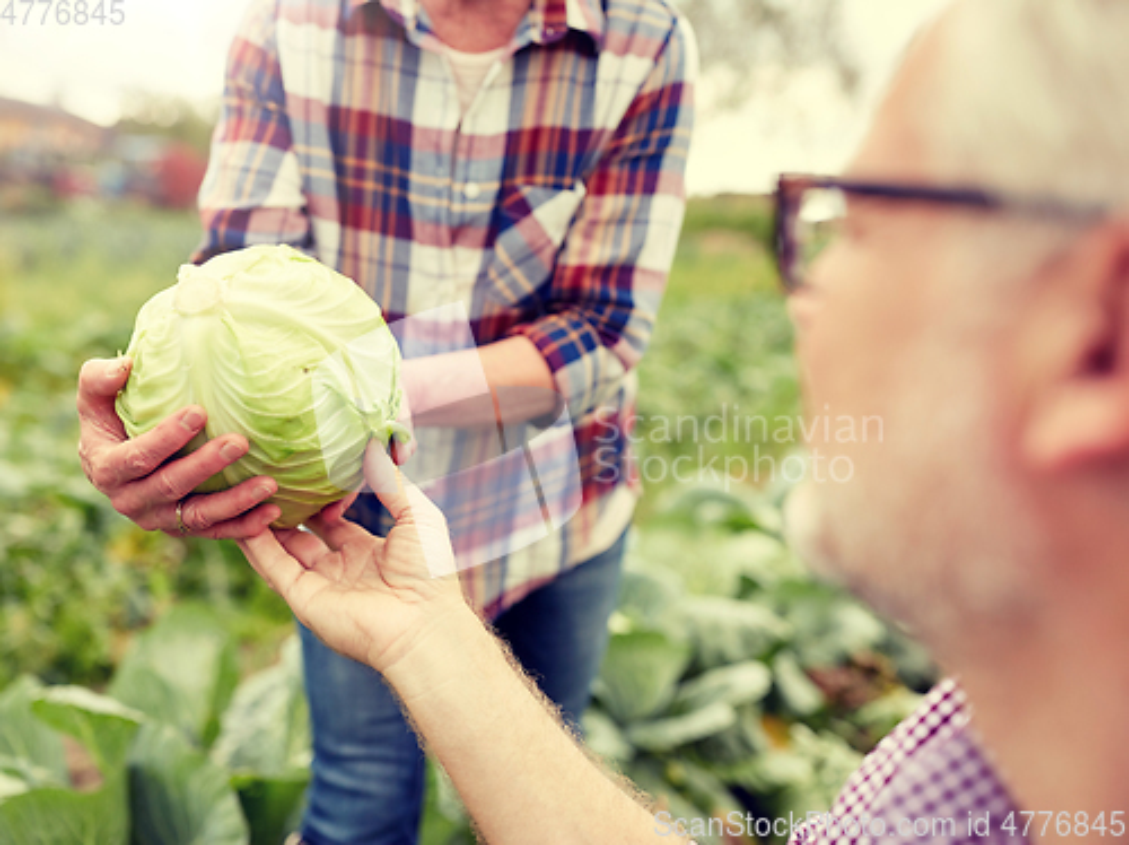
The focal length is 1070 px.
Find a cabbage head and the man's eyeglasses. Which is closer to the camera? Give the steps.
Cabbage head: at (269, 371), depth: about 58.2 cm
Man's eyeglasses: at (832, 206), depth: about 46.8 cm
Depths: 46.8 < 58.2
Answer: man's eyeglasses
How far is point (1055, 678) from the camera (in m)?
0.418
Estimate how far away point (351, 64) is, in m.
0.689
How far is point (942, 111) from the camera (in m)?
0.417
